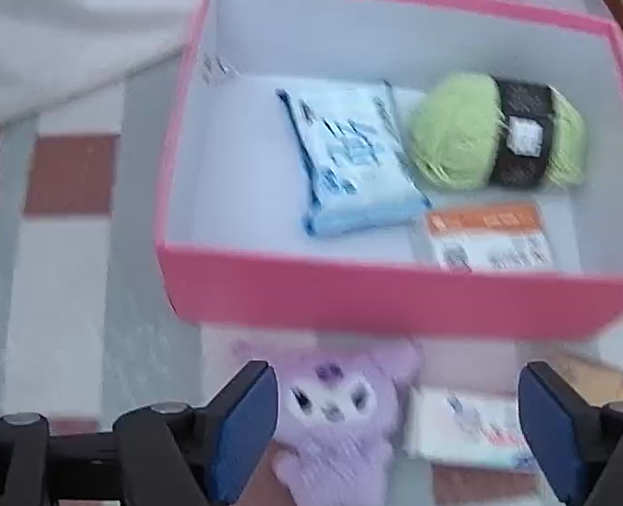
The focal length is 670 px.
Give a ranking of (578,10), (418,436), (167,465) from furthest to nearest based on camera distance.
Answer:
(578,10)
(418,436)
(167,465)

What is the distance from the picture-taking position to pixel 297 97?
0.48 meters

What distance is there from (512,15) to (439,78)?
82mm

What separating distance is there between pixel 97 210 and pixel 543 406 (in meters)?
0.38

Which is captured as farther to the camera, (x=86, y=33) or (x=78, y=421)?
(x=86, y=33)

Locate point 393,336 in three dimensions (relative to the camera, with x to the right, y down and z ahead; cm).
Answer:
(5.2, 5.4, 42.7)

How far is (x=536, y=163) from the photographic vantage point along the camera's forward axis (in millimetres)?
431

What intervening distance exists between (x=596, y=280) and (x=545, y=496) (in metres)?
0.15

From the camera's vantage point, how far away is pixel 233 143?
0.47 metres

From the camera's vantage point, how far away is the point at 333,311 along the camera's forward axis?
0.39 meters

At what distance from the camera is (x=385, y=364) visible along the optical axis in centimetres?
38.2

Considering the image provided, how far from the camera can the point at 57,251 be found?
0.43 meters

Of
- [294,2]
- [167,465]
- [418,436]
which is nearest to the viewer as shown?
[167,465]

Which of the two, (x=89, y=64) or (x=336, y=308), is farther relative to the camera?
(x=89, y=64)

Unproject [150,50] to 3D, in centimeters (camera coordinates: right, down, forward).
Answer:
(-12.3, -14.9, 47.9)

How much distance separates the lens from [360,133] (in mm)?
463

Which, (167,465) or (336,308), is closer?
(167,465)

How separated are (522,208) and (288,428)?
0.692 feet

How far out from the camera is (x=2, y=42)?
418mm

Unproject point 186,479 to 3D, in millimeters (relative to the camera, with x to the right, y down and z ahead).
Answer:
(-17, 29, 84)

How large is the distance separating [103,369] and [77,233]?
0.316 ft

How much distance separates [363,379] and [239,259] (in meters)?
0.10

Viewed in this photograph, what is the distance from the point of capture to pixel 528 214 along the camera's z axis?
433 mm
